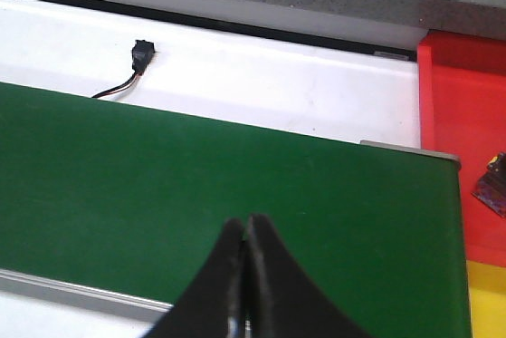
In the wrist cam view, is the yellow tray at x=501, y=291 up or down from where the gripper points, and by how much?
down 174 mm
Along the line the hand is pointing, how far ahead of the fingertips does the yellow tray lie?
194 mm
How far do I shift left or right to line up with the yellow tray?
right 202 mm
